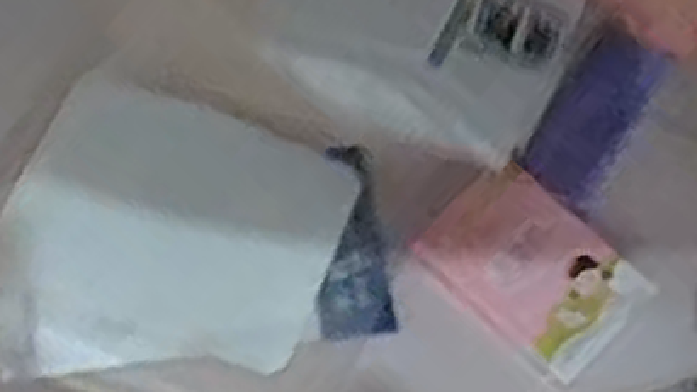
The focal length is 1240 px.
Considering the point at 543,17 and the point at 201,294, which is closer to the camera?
the point at 543,17

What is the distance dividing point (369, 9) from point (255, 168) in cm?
16.6

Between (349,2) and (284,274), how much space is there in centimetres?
16.3

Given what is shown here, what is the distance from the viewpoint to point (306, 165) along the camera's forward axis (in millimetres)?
603

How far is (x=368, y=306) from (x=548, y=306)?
85 millimetres

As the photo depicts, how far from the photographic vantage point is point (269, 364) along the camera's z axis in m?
0.56

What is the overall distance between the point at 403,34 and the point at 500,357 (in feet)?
0.67

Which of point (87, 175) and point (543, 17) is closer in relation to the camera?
point (543, 17)

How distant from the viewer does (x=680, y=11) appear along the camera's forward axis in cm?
40.7

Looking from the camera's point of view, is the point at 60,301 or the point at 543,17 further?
the point at 60,301

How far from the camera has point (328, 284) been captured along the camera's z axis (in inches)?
22.80

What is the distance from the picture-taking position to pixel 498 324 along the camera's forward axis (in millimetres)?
587

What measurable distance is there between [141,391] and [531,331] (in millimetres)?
183

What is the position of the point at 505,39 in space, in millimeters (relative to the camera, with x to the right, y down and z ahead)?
(55, -55, 446)

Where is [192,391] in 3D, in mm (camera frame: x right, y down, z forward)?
(-71, 89, 561)

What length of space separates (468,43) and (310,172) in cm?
18.3

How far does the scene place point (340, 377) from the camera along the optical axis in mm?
567

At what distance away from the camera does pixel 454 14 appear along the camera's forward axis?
1.411 ft

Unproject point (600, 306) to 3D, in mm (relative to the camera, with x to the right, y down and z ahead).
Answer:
(118, 52, 593)

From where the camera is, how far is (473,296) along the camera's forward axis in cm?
59.1

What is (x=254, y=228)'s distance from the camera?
585mm
